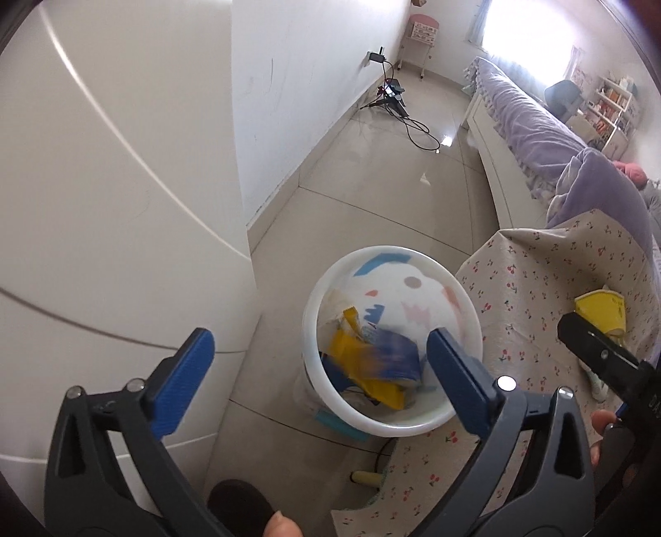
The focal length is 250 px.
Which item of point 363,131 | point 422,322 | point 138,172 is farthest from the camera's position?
point 363,131

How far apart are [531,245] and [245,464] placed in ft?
1.980

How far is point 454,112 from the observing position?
1.489 m

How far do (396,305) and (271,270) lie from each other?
0.330 meters

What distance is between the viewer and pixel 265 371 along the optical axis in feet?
1.478

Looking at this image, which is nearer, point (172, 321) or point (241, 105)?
point (172, 321)

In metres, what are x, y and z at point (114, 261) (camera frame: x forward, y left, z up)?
(0.098, 0.105, -0.001)

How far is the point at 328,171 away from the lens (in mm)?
803

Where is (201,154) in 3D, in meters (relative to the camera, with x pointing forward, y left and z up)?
(0.149, 0.081, 0.072)

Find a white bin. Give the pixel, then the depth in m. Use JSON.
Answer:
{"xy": [326, 285], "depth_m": 0.221}

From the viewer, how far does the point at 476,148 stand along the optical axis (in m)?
1.163

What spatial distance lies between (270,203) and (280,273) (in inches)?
6.65

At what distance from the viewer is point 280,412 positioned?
1.346 ft

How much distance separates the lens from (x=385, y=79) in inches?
48.61

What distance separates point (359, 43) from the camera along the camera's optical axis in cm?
68.6

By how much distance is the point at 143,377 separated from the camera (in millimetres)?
138

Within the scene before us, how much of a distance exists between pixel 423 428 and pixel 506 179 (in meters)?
0.917

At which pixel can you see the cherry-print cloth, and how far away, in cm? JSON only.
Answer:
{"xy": [537, 289], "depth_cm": 24.6}

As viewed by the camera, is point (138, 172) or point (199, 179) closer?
point (138, 172)
